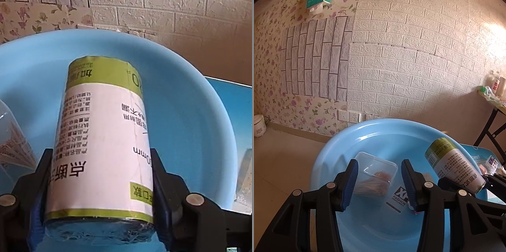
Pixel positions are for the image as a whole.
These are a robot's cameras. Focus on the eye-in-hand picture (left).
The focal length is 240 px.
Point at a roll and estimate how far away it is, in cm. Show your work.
Location: (99, 128)
Opposite edges: (54, 149), (149, 149)
Size in pixels = 149 - 54 = 95 px
Physical size ≈ 4.0 cm
Depth = focal length * physical size / size in pixels = 240 * 4.0 / 95 = 10.1 cm
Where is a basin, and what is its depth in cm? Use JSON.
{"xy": [196, 121], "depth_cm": 14.9}
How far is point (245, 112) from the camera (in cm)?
25.3
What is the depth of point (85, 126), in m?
0.10
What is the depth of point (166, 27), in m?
0.74
